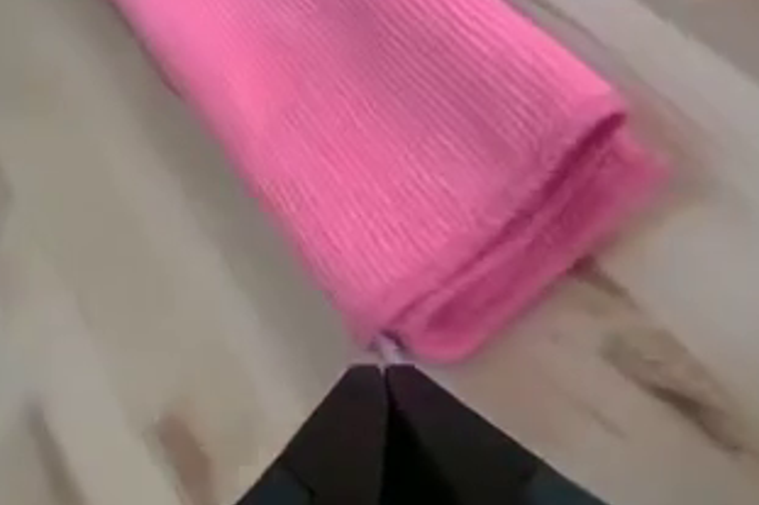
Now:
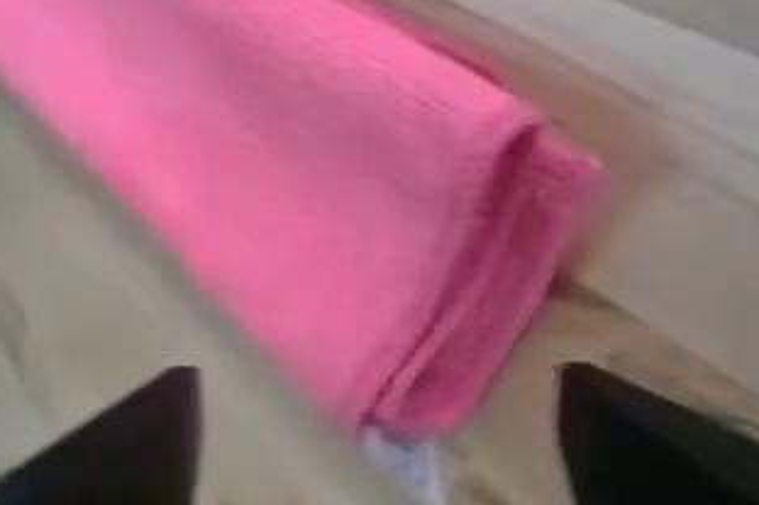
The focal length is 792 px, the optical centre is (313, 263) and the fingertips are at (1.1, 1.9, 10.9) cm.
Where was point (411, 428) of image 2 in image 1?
[421, 352]
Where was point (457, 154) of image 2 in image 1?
[554, 117]
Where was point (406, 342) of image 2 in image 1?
[448, 268]
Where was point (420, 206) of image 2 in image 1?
[502, 154]
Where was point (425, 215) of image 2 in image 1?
[504, 164]
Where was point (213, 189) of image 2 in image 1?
[291, 105]
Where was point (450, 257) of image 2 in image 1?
[515, 205]
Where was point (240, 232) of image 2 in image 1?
[304, 156]
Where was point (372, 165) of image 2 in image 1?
[463, 111]
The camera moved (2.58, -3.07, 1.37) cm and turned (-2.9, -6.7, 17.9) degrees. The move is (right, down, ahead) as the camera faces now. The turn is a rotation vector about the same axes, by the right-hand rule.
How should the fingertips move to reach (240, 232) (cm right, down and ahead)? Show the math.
Same point in image 1: (304, 156)
Lens distortion: small
With the camera's turn undone = (304, 156) rotated by (2.9, 6.7, -17.9) degrees = (357, 109)
Parallax in y = 109 - 232 = -123 px
Pixels from centre = 109 - 263 = -154 px
Depth = (focal length * move down - pixels from centre * move ahead) / parallax = (792 * (-3.07) - (-154) * 1.37) / (-123) = (-2431.44 - (-210.98)) / (-123) = -2220.46 / (-123) = 18.1 cm
Right of the camera = (x - centre x) * depth / focal length = (240 - 313) * 18.1 / 792 = -1.7 cm
Down from the camera = (y - centre y) * depth / focal length = (232 - 263) * 18.1 / 792 = -0.7 cm
Offset = (right, down, depth) - fingertips = (-1.7, -0.7, 18.1) - (1.1, 1.9, 10.9) = (-2.8, -2.6, 7.2) cm
Is that point where the fingertips would close? no
